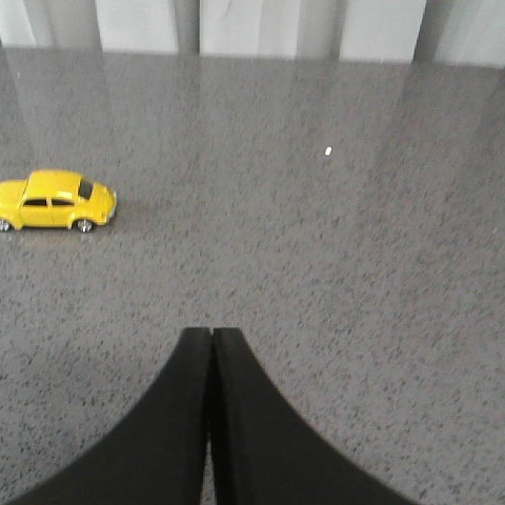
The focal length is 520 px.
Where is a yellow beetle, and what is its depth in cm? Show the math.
Pixel: (49, 199)
Edges: (48, 226), (49, 169)
Size in the image = sqrt((49 - 48)^2 + (226 - 169)^2) = 57 px
Physical size: about 4.9 cm
Depth = focal length * physical size / size in the image = 520 * 4.9 / 57 = 44.7 cm
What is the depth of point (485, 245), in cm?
44.0
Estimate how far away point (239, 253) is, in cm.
43.0
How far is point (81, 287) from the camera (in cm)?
40.2
